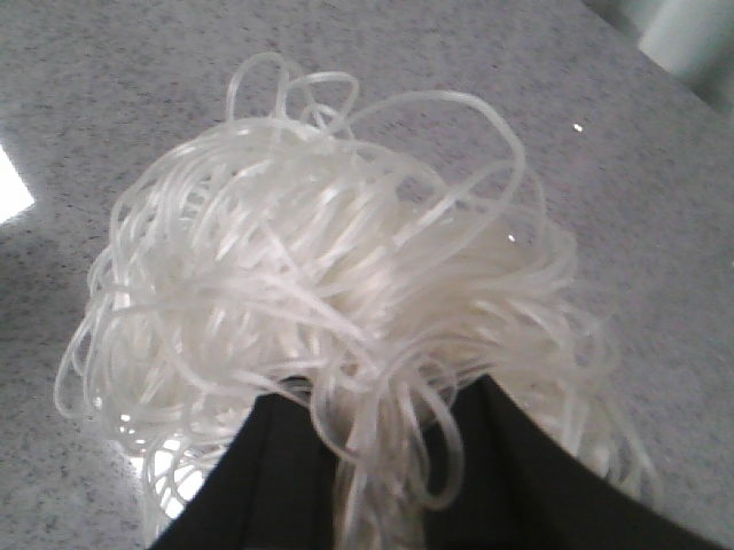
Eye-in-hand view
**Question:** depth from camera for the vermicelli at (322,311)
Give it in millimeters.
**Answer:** 106 millimeters

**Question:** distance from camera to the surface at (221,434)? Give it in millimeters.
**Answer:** 127 millimeters

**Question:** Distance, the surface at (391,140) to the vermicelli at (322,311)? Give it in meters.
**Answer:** 0.359 meters

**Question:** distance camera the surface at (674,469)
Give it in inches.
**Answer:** 14.0 inches

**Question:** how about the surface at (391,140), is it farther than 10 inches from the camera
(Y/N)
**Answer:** Y

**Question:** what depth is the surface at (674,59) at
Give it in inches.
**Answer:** 18.6 inches

